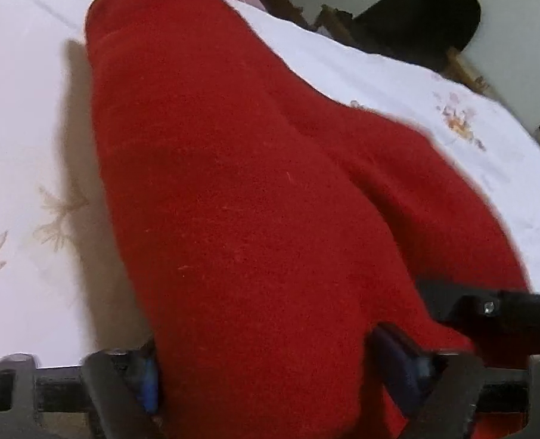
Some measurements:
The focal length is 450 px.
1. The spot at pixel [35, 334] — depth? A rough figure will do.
about 13 cm
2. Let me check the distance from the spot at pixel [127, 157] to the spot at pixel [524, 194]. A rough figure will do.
about 62 cm
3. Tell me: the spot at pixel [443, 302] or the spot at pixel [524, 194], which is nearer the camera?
the spot at pixel [443, 302]
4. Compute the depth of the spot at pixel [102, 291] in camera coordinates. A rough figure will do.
about 16 cm
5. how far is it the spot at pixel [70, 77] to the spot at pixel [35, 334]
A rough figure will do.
about 14 cm
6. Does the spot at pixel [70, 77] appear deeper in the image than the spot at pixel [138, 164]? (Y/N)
Y
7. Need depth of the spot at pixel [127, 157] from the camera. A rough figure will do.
about 13 cm
